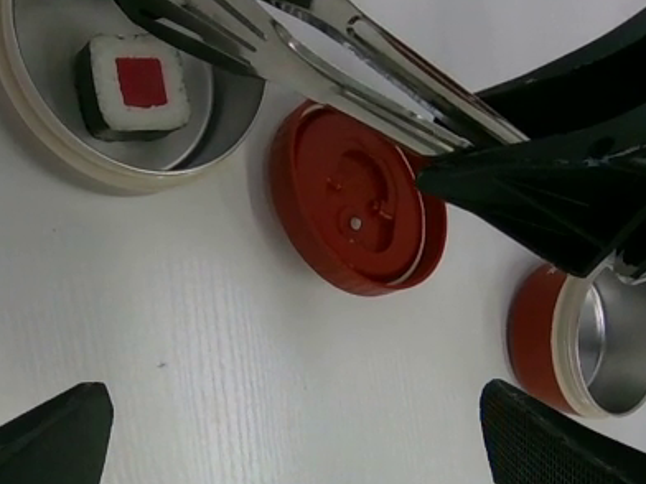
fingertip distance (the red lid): 216 millimeters
